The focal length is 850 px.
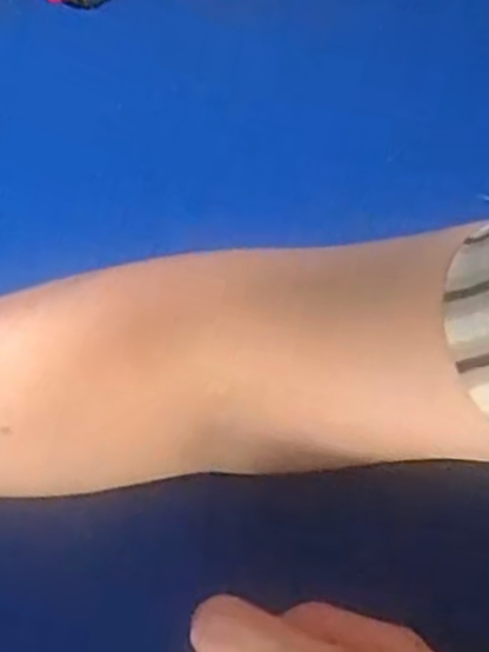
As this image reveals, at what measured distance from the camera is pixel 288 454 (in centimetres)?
36.0

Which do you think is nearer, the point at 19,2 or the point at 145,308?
the point at 145,308

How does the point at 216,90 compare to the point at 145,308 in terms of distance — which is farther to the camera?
the point at 216,90

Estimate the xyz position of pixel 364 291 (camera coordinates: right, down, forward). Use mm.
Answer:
(44, -13, 315)

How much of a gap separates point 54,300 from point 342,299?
11.9cm

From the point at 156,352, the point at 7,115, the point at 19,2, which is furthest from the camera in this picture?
the point at 7,115

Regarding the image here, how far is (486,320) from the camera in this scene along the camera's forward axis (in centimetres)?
28.0

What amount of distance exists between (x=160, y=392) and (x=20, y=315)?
0.218 feet

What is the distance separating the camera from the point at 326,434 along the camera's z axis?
0.333m

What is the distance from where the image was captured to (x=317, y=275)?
33.1cm

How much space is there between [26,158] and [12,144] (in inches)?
0.67

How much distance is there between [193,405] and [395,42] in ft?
1.595

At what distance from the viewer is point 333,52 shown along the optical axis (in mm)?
718

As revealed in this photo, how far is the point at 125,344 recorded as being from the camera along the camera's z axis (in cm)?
33.4

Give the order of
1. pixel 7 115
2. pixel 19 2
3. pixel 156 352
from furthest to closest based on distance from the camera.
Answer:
pixel 7 115, pixel 19 2, pixel 156 352

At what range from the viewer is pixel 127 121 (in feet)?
2.325

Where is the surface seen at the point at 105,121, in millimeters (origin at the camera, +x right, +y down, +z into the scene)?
(-116, -170, 698)

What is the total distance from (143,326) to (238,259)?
2.00 inches

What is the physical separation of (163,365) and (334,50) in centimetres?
46.5

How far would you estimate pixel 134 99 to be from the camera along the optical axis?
2.280 ft

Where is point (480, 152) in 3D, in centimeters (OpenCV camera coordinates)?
(21.7, -16.0, 80.1)

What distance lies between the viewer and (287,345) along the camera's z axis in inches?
12.80
